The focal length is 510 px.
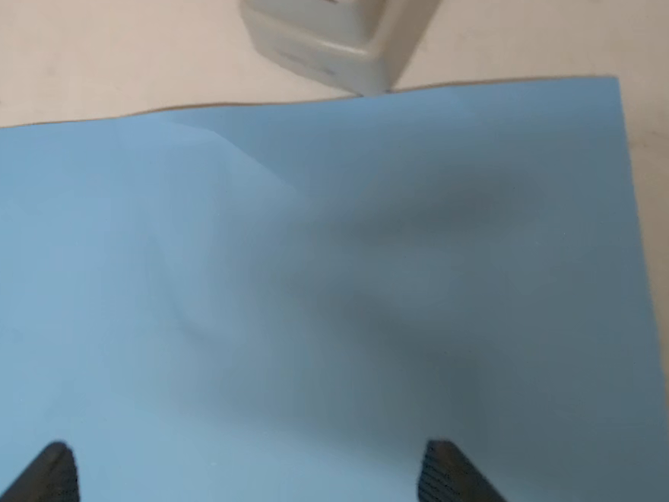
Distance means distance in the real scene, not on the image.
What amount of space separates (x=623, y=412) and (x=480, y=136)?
0.074 meters

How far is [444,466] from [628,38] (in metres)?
0.124

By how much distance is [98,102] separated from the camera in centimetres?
17.7

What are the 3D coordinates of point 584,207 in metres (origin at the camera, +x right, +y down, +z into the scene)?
(0.066, -0.013, 0.151)

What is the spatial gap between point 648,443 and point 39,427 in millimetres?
178

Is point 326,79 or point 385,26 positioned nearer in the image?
point 385,26

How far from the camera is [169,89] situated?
0.172 m

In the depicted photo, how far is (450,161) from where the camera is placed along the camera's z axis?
0.515ft

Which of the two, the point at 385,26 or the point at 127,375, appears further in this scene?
the point at 127,375

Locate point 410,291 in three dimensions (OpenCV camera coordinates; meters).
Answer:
(0.021, 0.010, 0.156)

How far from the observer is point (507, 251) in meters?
0.153

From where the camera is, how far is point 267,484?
15.7cm

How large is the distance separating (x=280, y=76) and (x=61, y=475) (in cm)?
12.7

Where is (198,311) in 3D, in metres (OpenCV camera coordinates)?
(-0.044, 0.018, 0.164)

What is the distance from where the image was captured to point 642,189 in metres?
0.150

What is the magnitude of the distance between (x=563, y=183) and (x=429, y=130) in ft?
0.124

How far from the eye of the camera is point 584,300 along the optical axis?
150 millimetres

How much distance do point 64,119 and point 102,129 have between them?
0.061 ft

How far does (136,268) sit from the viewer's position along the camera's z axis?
16.8 cm

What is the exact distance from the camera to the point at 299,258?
161 millimetres

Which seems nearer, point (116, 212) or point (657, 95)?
point (657, 95)
